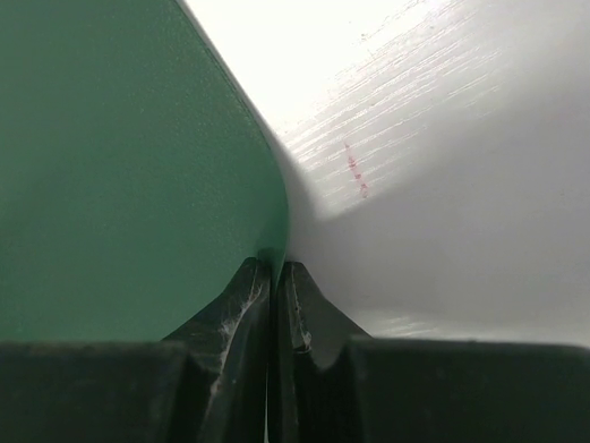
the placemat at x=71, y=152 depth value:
14.5 cm
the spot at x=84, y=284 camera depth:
16.4 cm
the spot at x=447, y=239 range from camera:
12.6 cm
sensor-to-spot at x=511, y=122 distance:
10.8 cm
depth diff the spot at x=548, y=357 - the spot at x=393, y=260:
-10.0 cm
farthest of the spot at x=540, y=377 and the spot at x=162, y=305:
the spot at x=162, y=305
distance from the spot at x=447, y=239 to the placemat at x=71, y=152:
12.1 cm
